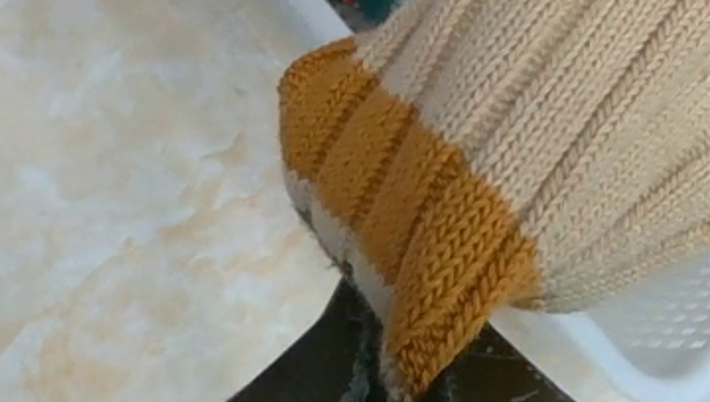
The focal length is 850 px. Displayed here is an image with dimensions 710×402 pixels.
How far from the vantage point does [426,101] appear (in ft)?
0.32

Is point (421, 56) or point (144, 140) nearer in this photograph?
point (421, 56)

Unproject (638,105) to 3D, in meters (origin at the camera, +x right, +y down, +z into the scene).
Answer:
(0.033, -0.011, 0.096)

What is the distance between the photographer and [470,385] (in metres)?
0.09

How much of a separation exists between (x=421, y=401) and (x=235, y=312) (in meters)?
0.34

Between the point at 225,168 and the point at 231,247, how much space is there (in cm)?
4.2

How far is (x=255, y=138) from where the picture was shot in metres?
0.46

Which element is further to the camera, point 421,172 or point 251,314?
point 251,314

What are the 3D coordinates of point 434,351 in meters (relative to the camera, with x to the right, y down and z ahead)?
(0.009, 0.016, 0.094)

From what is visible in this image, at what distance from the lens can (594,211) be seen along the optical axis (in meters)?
0.10

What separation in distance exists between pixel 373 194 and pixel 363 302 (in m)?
0.02

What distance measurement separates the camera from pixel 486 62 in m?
0.09

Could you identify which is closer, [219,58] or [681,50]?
[681,50]

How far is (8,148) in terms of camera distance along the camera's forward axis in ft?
1.38

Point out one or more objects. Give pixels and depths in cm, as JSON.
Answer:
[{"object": "beige ribbed sock", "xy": [624, 64], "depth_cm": 9.5}]

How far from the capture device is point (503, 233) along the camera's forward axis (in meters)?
0.09

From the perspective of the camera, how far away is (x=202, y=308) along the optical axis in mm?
420
